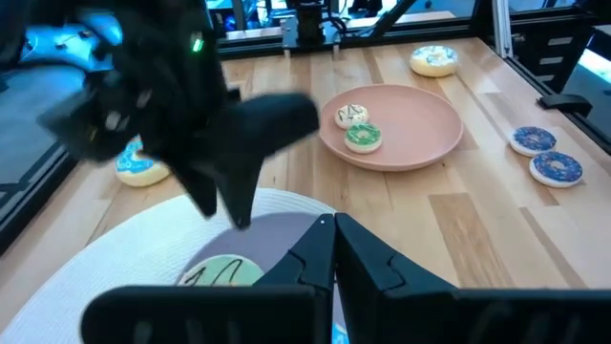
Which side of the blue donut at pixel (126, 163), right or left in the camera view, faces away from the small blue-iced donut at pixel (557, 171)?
left

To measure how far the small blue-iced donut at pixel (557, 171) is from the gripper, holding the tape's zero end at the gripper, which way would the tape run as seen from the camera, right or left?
right

